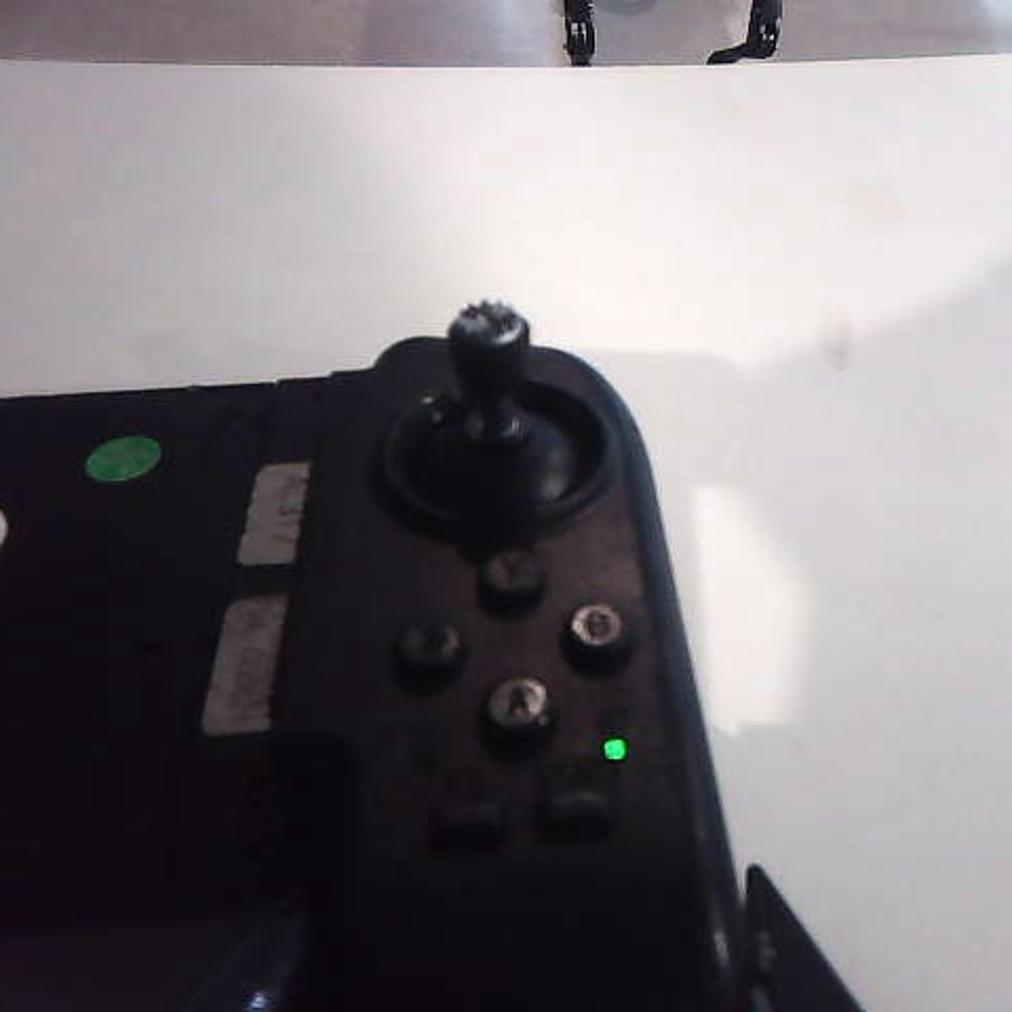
### How much does the thumbstick at (490, 336) measure along its longest side?
17 millimetres

